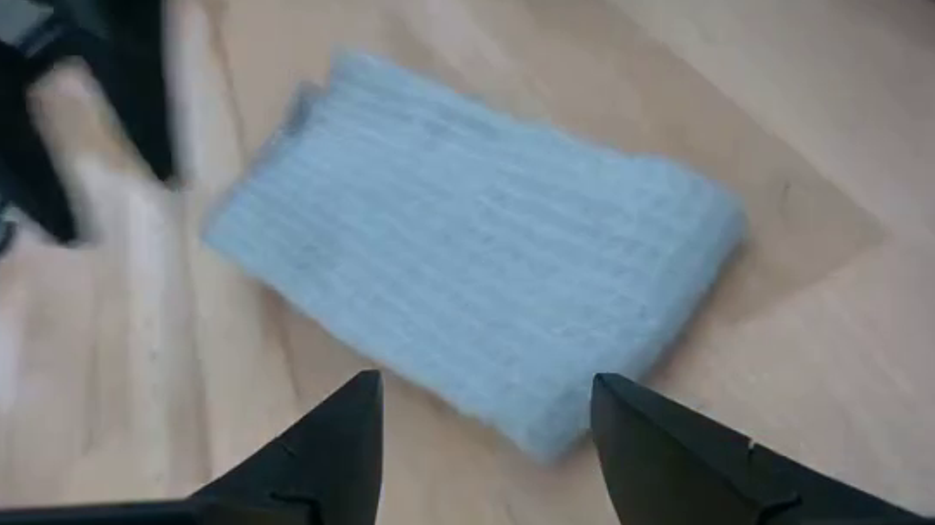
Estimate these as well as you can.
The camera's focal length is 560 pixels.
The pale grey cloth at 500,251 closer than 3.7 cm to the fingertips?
no
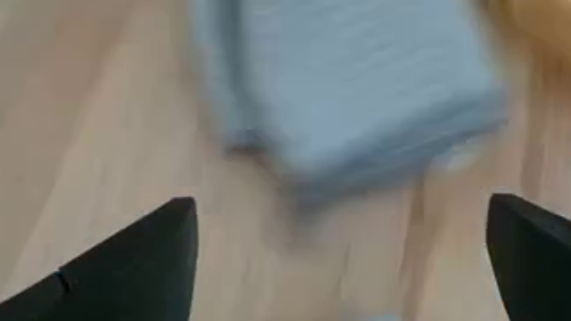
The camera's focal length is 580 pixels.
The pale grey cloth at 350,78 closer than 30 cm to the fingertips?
yes
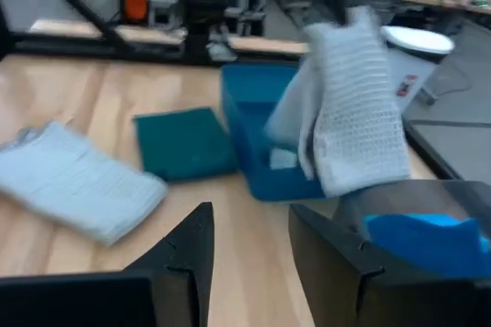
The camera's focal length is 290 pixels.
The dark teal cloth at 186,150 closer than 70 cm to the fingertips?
yes
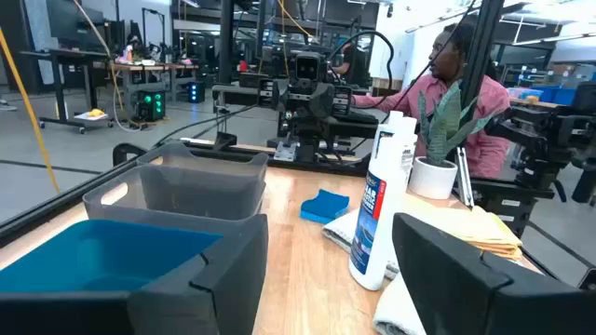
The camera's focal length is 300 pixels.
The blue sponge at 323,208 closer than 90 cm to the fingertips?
yes
